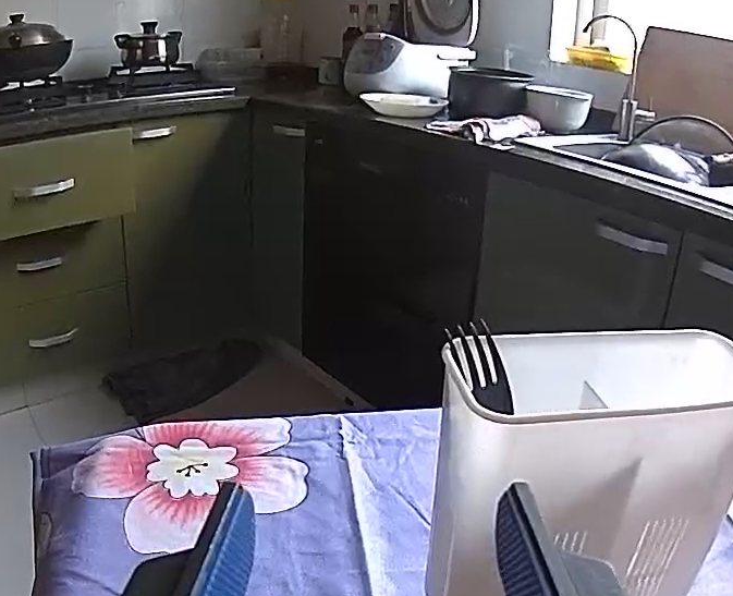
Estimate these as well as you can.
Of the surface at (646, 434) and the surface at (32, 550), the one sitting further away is the surface at (32, 550).
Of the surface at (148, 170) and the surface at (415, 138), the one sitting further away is the surface at (148, 170).
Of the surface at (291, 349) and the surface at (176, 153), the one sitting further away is the surface at (291, 349).
